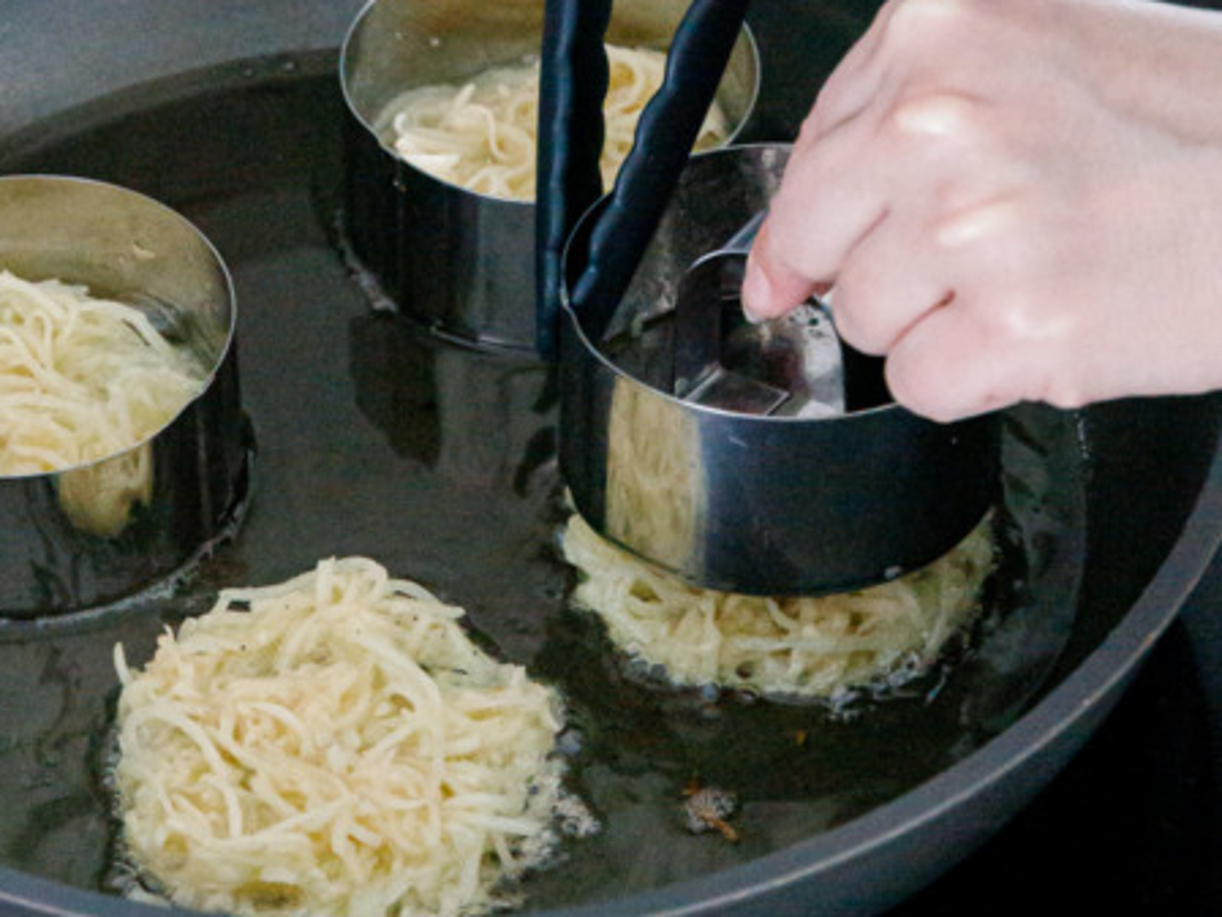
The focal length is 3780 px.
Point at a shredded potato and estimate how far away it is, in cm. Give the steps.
Position in the image: (338, 755)
Edge pixels: (121, 738), (562, 776)
Size in the image = sqrt((562 - 121)**2 + (776 - 738)**2) = 443 px
Real size ~ 8.6 cm
Depth = focal length * real size / size in the image = 3780 * 8.6 / 443 = 73.4 cm
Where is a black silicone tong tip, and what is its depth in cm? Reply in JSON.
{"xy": [570, 91], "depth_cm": 77.9}
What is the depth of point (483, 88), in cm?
88.8
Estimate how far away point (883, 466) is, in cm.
73.1
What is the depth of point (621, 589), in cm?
77.6
